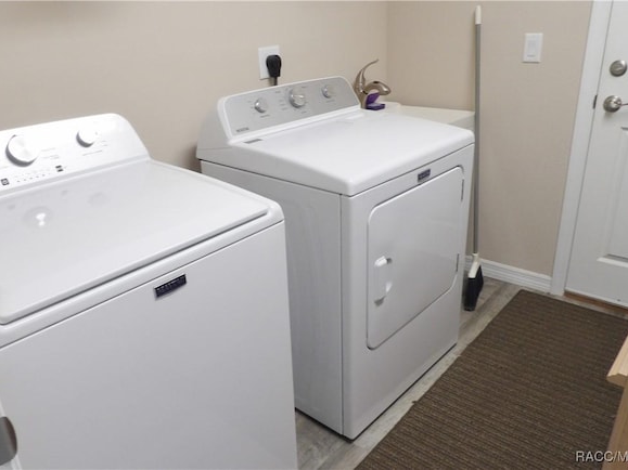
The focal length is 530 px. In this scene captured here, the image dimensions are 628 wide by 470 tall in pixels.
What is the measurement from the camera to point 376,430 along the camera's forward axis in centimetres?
190

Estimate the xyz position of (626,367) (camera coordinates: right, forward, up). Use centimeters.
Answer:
(62, 106, -26)

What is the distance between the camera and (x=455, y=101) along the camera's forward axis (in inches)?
105

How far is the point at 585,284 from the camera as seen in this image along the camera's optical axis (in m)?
2.59

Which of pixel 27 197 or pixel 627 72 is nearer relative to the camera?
pixel 27 197

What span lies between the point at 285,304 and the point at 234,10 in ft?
3.89

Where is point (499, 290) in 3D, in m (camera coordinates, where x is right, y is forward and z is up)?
(0.96, 2.75, -0.29)

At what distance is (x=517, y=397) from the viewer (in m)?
2.01

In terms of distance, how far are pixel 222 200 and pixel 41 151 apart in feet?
1.69

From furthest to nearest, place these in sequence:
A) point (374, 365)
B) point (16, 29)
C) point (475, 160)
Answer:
point (475, 160)
point (374, 365)
point (16, 29)

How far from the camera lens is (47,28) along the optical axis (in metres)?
1.48

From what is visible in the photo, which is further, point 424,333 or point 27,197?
point 424,333

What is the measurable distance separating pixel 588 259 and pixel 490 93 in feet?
3.02

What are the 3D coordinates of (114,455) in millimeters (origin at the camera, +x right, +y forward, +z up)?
(-406, 1070, -449)

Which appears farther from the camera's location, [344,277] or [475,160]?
[475,160]

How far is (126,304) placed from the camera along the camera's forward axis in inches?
39.8

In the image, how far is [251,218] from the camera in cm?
123

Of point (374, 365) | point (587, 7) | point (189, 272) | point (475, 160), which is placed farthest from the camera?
point (475, 160)

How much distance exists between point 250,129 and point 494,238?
1.58m

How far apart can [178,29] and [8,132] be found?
72 centimetres

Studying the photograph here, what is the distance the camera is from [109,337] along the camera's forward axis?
1.00 metres

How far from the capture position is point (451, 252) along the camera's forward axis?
6.64 ft

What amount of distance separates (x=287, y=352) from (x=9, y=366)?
72 cm
